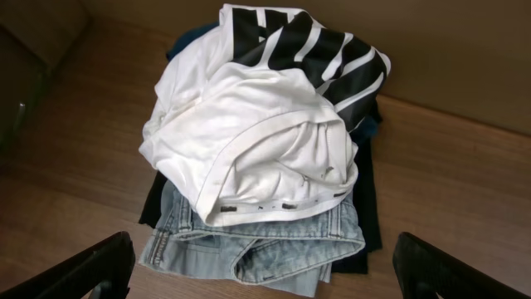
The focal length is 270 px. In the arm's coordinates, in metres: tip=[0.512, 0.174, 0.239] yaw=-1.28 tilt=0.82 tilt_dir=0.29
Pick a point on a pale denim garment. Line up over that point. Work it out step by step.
Pale denim garment: pixel (277, 254)
Going straight down, the gripper lands at: (262, 249)
Error right in the image ≈ 0.015 m
Error up in the image ≈ -0.005 m
Image right, in the arm's axes = (cos(yaw), sin(yaw)) = (cos(-1.28), sin(-1.28)) = (0.287, -0.958)
Image up, in the arm's axes = (-sin(yaw), cos(yaw)) = (0.958, 0.287)
Move = error right × image right + error up × image up = 0.015 × (0.287, -0.958) + (-0.005) × (0.958, 0.287) = (0.000, -0.016) m
New position = tip + move = (0.512, 0.174) + (0.000, -0.016) = (0.512, 0.158) m
Length of the move = √(0.000² + (-0.016)²) = 0.016 m
Lined up to begin with (within 0.02 m)? 0.016 < 0.02, so yes
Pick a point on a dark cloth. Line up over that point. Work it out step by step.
Dark cloth: pixel (353, 264)
Going straight down, the gripper lands at: (262, 249)
Error right in the image ≈ 0.106 m
Error up in the image ≈ -0.015 m
Image right, in the arm's axes = (cos(yaw), sin(yaw)) = (cos(-1.28), sin(-1.28)) = (0.287, -0.958)
Image up, in the arm's axes = (-sin(yaw), cos(yaw)) = (0.958, 0.287)
Move = error right × image right + error up × image up = 0.106 × (0.287, -0.958) + (-0.015) × (0.958, 0.287) = (0.016, -0.106) m
New position = tip + move = (0.512, 0.174) + (0.016, -0.106) = (0.528, 0.068) m
Length of the move = √(0.016² + (-0.106)²) = 0.107 m
Lined up to begin with (within 0.02 m)? 0.107 ≥ 0.02, so no
